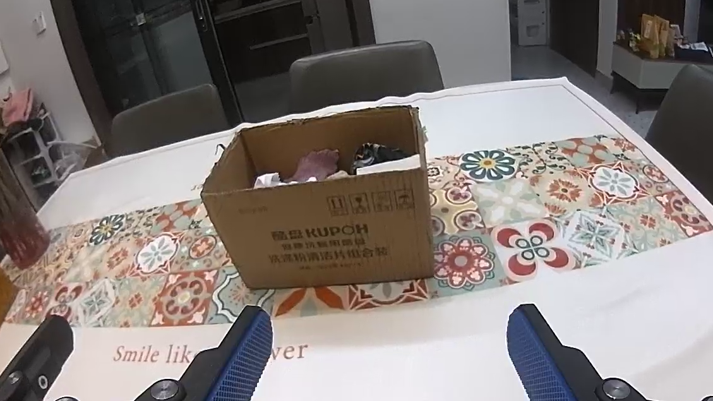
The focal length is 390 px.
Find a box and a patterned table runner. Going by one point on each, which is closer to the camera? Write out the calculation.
Box: pixel (356, 228), depth: about 39.1 cm
Patterned table runner: pixel (549, 208), depth: about 51.0 cm
Depths: 39.1 < 51.0
Closer to the camera: box
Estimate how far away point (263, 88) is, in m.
3.374
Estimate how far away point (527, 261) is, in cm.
44.1
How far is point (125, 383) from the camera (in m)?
0.358
